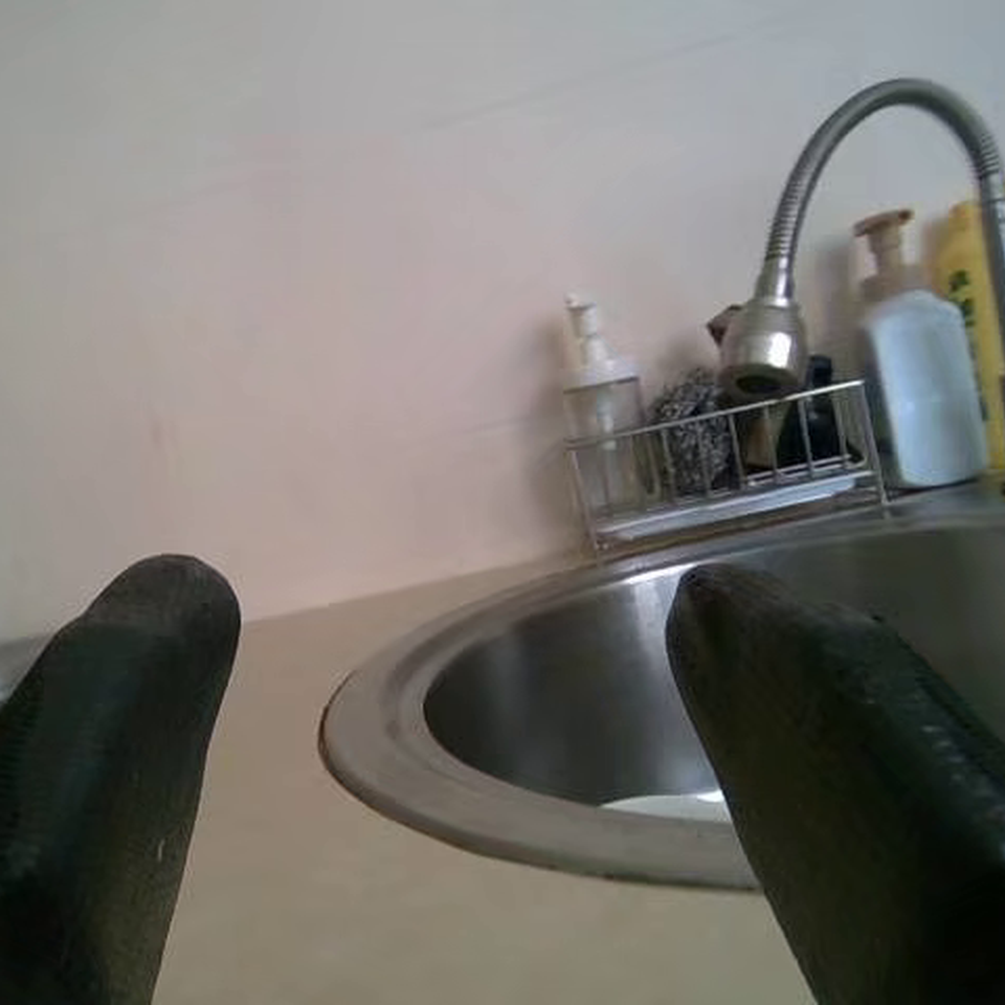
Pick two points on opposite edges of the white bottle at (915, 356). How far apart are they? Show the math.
Real size ~ 18.8 cm
Opposite edges: (886, 212), (941, 485)
Size in the image = sqrt((941 - 886)**2 + (485 - 212)**2) = 278 px
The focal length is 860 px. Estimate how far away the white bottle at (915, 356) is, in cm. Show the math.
Distance = focal length * real size / size in the image = 860 * 18.8 / 278 = 58.2 cm
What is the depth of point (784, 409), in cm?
57.3
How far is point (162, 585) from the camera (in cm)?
8.8
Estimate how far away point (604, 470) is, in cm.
61.5
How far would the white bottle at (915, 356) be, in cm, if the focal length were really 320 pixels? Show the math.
Distance = focal length * real size / size in the image = 320 * 18.8 / 278 = 21.6 cm
